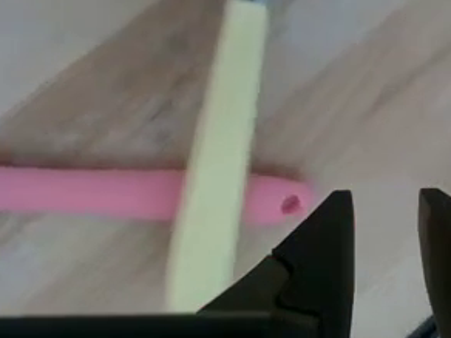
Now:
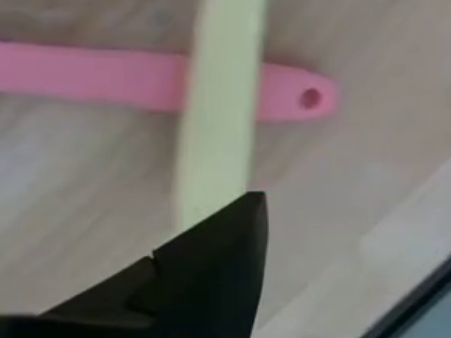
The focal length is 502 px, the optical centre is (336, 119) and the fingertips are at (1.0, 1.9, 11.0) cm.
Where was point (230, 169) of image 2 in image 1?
[217, 264]
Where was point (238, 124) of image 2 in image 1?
[227, 224]
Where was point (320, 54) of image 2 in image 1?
[299, 166]
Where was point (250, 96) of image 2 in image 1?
[239, 200]
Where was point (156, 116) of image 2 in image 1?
[150, 223]
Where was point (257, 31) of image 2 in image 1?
[246, 147]
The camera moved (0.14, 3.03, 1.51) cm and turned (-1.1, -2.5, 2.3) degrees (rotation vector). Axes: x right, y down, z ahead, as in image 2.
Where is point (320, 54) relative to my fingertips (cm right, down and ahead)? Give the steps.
In image 1: (299, 166)
Lens distortion: small
Without the rotation = (299, 166) rotated by (1.1, 2.5, -2.3) degrees = (323, 157)
Disparity in y = 157 - 54 = 103 px
Pixels from centre = 157 - 119 = 38 px
Depth = (focal length × move down - pixels from centre × move ahead) / disparity = (502 × 3.03 - 38 × 1.51) / 103 = (1521.06 - 57.38) / 103 = 1463.68 / 103 = 14.2 cm
Right of the camera = (x - centre x) × depth / focal length = (320 - 336) × 14.2 / 502 = -0.5 cm
Down from the camera = (y - centre y) × depth / focal length = (54 - 119) × 14.2 / 502 = -1.8 cm
Offset = (right, down, depth) - fingertips = (-0.5, -1.8, 14.2) - (1.0, 1.9, 11.0) = (-1.5, -3.7, 3.2) cm
If I closed now, would that point be between the fingertips? no
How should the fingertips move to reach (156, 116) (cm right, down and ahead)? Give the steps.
In image 1: (150, 223)
Lens distortion: small
Without the rotation = (150, 223) rotated by (1.1, 2.5, -2.3) degrees = (179, 218)
Disparity in y = 218 - 116 = 102 px
Pixels from centre = 218 - 119 = 99 px
Depth = (focal length × move down - pixels from centre × move ahead) / disparity = (502 × 3.03 - 99 × 1.51) / 102 = (1521.06 - 149.49) / 102 = 1371.57 / 102 = 13.4 cm
Right of the camera = (x - centre x) × depth / focal length = (156 - 336) × 13.4 / 502 = -4.8 cm
Down from the camera = (y - centre y) × depth / focal length = (116 - 119) × 13.4 / 502 = -0.1 cm
Offset = (right, down, depth) - fingertips = (-4.8, -0.1, 13.4) - (1.0, 1.9, 11.0) = (-5.8, -2.0, 2.4) cm
If I closed now, would that point be between the fingertips? no
